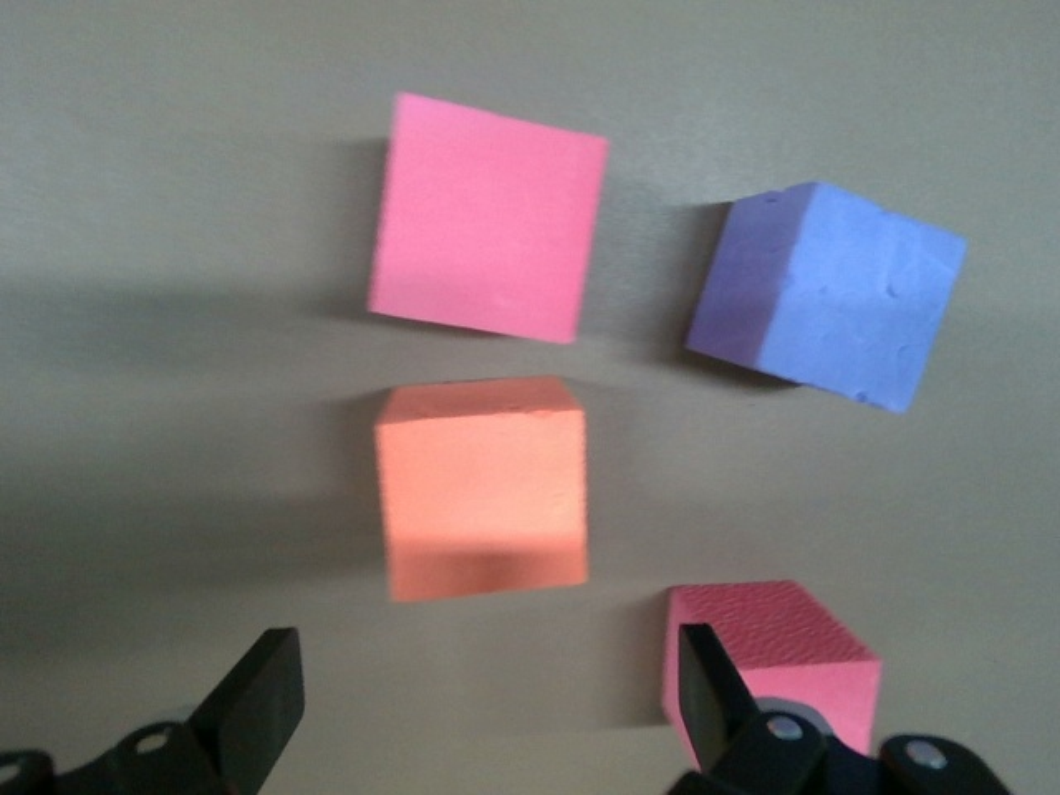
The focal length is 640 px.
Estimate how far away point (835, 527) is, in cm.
28.3
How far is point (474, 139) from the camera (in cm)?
17.5
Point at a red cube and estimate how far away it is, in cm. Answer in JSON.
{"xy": [779, 655], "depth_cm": 23.6}
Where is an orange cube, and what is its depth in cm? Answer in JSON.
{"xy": [482, 487], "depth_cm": 19.4}
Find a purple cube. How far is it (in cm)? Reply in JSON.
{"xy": [828, 298], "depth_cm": 19.9}
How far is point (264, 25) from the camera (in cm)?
21.4
